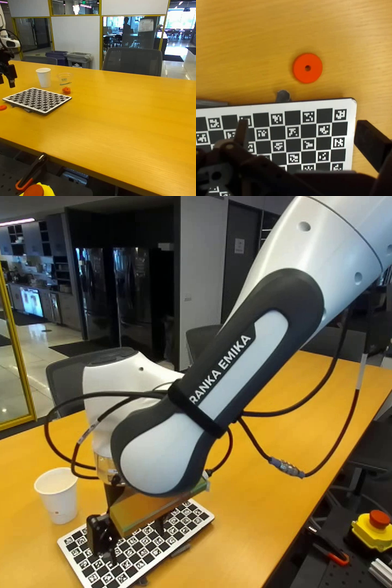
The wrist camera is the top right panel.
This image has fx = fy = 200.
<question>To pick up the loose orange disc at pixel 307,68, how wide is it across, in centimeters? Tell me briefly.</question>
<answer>Just about 3.6 centimeters.</answer>
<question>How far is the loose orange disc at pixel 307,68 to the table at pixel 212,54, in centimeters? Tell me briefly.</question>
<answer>12.2 centimeters</answer>
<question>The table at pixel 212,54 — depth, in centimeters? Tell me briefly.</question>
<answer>Looks like 25.3 centimeters.</answer>
